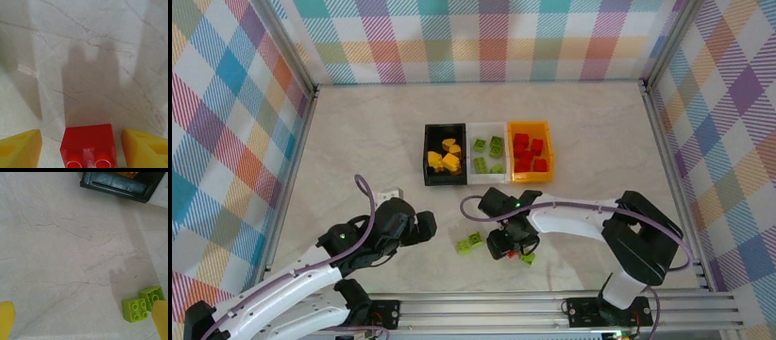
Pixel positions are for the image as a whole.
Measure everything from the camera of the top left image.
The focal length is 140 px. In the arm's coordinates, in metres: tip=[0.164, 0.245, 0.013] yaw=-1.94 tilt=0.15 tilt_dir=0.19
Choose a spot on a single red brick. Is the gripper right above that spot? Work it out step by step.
Single red brick: at (87, 143)
Spot straight below the gripper: (81, 136)
Offset right in the image: about 0.004 m
Offset up in the image: about 0.005 m, ignoring height (the point only appears below the landing spot because of the viewpoint)
Image right, in the arm's axes = (cos(yaw), sin(yaw)) = (cos(-1.94), sin(-1.94)) = (-0.361, -0.933)
Image up, in the arm's axes = (-sin(yaw), cos(yaw)) = (0.933, -0.361)
Move = offset right * image right + offset up * image up = 0.004 * (-0.361, -0.933) + 0.005 * (0.933, -0.361) = (0.003, -0.006) m
Target = tip + move = (0.164, 0.245) + (0.003, -0.006) = (0.167, 0.239) m
Length of the move = sqrt(0.003^2 + (-0.006)^2) = 0.007 m
Lined up (within 0.02 m)? 0.007 < 0.02, so yes
